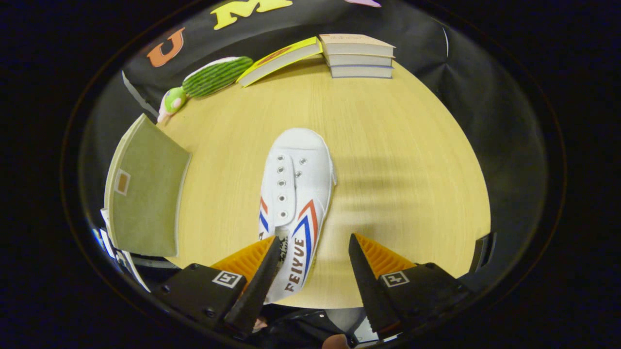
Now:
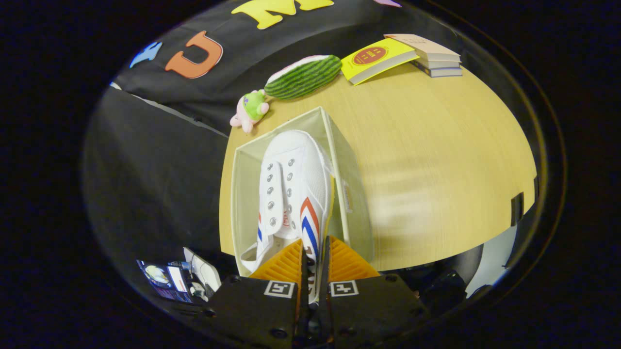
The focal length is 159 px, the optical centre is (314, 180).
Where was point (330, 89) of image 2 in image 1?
[225, 90]
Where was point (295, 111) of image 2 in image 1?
[192, 110]
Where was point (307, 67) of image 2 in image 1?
[209, 68]
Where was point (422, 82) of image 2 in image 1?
[313, 84]
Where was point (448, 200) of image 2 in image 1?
[239, 228]
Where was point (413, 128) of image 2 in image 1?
[247, 133]
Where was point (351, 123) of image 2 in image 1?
[207, 126]
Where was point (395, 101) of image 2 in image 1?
[257, 103]
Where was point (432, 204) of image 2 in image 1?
[221, 226]
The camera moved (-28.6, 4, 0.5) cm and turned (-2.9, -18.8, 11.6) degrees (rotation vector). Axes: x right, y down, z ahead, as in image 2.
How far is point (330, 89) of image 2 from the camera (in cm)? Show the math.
In image 1: (225, 90)
Lens distortion: too large to triangulate
Estimated depth ~ 46.4 cm
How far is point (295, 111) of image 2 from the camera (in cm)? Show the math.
In image 1: (192, 110)
Lens distortion: too large to triangulate
Estimated depth ~ 51.6 cm
